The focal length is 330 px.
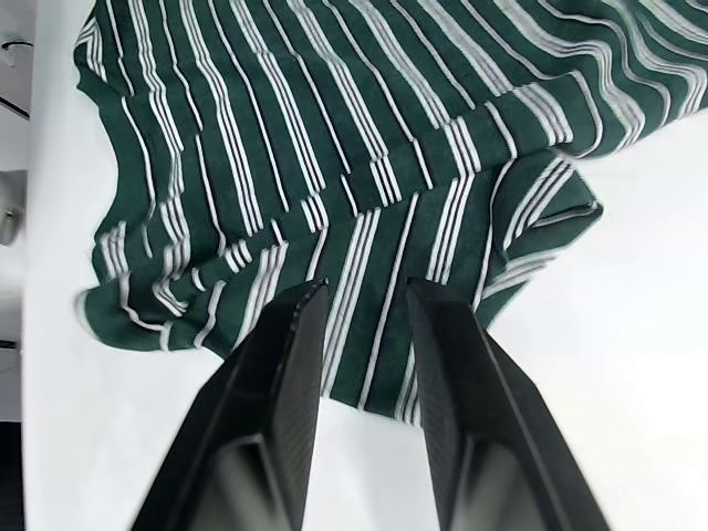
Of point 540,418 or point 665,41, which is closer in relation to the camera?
point 540,418

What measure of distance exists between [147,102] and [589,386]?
0.959 ft

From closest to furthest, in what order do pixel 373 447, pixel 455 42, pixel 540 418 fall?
pixel 540 418 → pixel 373 447 → pixel 455 42

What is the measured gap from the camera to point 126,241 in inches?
7.29

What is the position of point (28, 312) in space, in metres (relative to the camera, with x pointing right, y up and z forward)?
(-0.188, -0.018, 0.190)

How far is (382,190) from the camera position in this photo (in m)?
0.16

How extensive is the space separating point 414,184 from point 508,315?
0.235 feet

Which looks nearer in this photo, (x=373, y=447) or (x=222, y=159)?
(x=373, y=447)

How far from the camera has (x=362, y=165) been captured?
0.17m

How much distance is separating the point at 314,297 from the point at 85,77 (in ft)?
0.97

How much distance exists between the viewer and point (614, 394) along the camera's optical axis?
0.12m

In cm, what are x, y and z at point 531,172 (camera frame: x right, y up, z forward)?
(7.5, 4.7, 14.6)

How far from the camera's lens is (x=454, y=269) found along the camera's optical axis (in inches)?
5.67

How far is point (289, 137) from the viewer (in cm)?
18.8

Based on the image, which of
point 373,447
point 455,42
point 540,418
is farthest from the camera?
point 455,42

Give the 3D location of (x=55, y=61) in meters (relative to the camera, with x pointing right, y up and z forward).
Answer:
(-0.243, 0.177, 0.264)

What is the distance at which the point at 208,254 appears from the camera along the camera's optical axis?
0.557 feet

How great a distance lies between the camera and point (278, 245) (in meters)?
0.16

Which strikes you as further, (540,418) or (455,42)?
(455,42)

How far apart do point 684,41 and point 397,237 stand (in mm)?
170

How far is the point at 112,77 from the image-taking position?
241mm

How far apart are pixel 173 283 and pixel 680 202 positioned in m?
0.23

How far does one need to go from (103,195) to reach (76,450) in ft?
0.47
